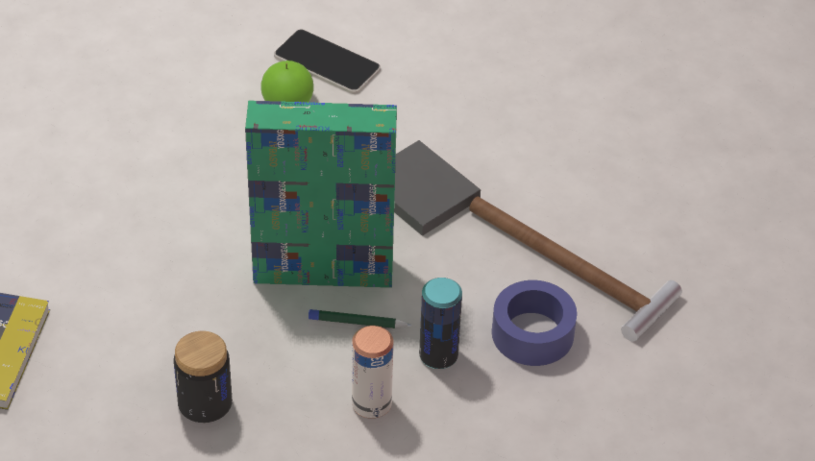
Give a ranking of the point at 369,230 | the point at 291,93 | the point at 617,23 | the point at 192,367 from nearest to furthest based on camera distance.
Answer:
1. the point at 192,367
2. the point at 369,230
3. the point at 291,93
4. the point at 617,23

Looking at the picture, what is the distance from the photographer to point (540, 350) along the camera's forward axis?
2597 millimetres

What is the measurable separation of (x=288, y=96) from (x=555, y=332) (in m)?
0.587

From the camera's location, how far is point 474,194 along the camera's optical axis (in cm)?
281.2

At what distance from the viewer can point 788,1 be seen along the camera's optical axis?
3.157 metres

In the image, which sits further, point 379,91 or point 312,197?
point 379,91

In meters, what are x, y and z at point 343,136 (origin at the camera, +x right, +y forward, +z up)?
(-0.082, 2.498, 0.121)

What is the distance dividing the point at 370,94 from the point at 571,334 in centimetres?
57.7

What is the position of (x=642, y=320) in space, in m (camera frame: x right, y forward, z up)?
(0.321, 2.648, -0.123)

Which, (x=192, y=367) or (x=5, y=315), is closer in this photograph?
(x=192, y=367)

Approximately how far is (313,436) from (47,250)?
504 mm

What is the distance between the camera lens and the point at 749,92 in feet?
9.857

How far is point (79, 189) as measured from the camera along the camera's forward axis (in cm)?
282.8

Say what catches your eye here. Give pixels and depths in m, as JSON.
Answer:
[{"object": "phone", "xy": [328, 60], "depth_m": 3.019}, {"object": "box", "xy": [429, 188], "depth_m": 2.815}]

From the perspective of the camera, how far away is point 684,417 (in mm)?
2568

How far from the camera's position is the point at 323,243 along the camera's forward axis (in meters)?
2.647

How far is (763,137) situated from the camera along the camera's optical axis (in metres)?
2.936

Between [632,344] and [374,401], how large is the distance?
38.0 cm
